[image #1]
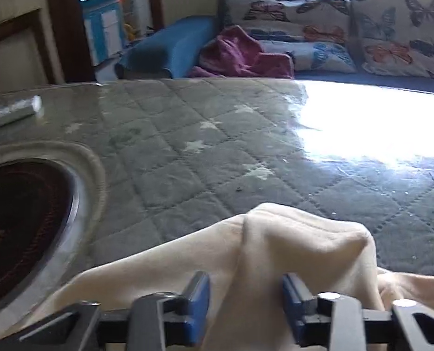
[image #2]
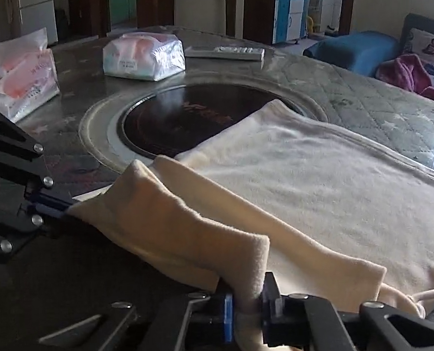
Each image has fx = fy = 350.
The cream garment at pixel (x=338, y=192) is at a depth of 301 mm.
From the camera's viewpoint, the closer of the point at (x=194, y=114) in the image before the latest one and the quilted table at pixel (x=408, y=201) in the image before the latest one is the quilted table at pixel (x=408, y=201) in the image before the latest one.
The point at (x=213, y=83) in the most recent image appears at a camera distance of 542 mm.
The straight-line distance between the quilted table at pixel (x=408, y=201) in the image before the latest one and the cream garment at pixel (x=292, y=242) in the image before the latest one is 138 mm.
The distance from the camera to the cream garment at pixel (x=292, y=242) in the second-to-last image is 153 mm.
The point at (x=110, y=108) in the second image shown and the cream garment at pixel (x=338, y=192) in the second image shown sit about 335 mm from each other.
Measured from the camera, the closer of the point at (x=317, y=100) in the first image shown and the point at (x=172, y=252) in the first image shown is the point at (x=172, y=252) in the first image shown.
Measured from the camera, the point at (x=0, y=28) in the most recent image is 3451 mm away.
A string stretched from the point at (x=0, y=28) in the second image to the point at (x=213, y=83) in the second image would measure 4379 mm.
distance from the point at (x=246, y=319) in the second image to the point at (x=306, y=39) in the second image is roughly 4038 mm
